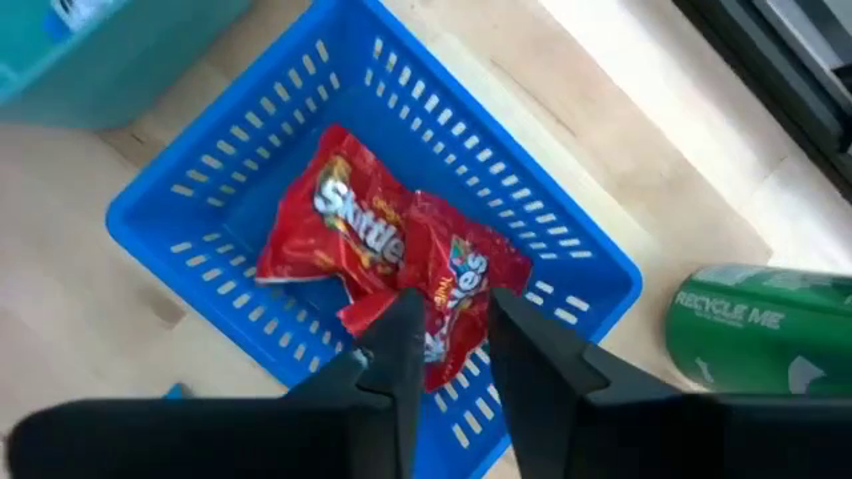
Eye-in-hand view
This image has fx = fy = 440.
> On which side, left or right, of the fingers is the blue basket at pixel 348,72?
Left.
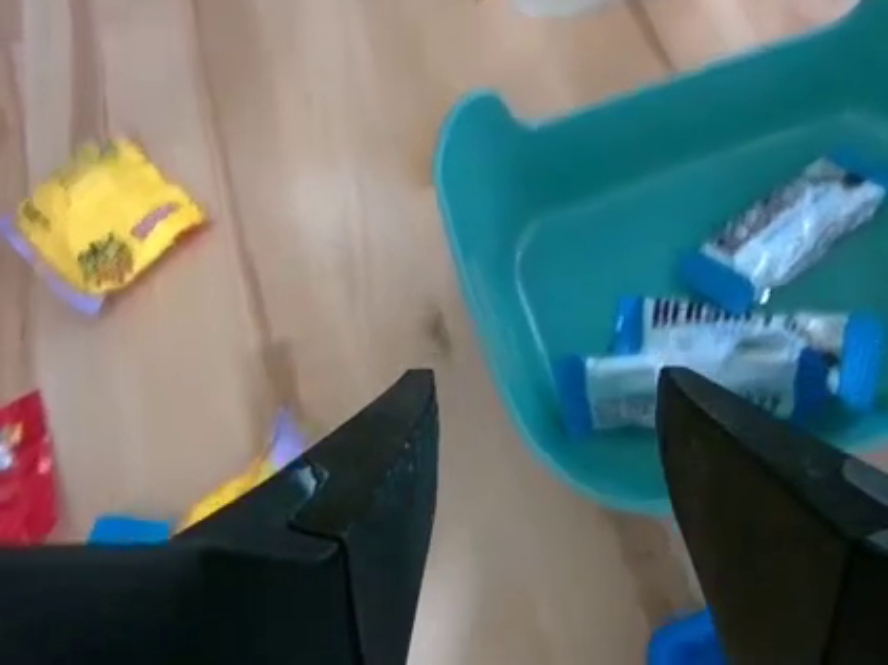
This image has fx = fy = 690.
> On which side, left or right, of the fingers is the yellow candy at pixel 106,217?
Left.
